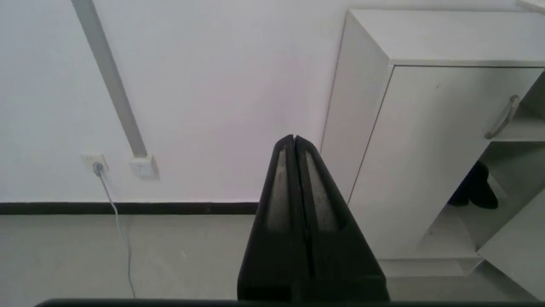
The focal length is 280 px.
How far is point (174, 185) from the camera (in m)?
1.09
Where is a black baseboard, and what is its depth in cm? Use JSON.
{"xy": [95, 209], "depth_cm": 116.2}
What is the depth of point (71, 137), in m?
0.92
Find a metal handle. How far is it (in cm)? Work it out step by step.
Pixel: (513, 105)
Opposite edges: (491, 138), (519, 96)
Size in pixels = sqrt((519 - 491)^2 + (138 - 96)^2) = 50 px
True size ≈ 9.3 cm
Distance = focal length * true size / size in pixels = 280 * 9.3 / 50 = 52.1 cm
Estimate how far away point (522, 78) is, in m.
0.49
